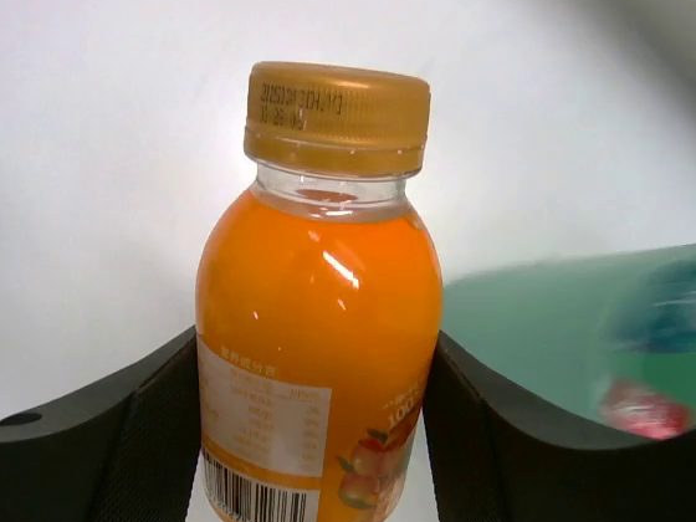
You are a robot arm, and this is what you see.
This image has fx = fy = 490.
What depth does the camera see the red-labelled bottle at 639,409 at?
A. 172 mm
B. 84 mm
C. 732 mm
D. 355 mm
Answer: D
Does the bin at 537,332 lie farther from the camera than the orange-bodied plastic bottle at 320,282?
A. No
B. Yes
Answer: B
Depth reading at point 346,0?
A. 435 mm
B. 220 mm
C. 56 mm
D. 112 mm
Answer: A
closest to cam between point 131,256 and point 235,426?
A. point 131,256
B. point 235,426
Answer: B
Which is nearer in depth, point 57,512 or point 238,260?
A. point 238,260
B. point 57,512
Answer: B
